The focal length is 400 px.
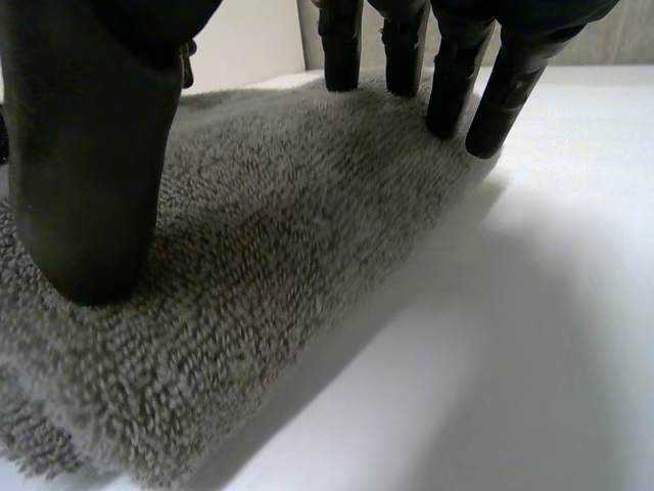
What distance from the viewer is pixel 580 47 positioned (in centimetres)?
54.8

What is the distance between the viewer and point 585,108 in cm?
39.8

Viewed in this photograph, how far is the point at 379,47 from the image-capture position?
2.478ft

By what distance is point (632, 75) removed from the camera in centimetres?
48.1

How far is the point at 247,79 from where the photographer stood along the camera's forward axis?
77.7cm

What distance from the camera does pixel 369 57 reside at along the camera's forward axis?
0.78 metres

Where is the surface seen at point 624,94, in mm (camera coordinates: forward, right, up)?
(423, 320, 157)

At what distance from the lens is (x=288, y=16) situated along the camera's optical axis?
81.1 centimetres

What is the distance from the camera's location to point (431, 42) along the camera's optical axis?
2.240ft

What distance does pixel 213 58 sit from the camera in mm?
715

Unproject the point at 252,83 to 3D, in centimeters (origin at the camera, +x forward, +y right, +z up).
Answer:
(78.7, -13.8, 31.1)
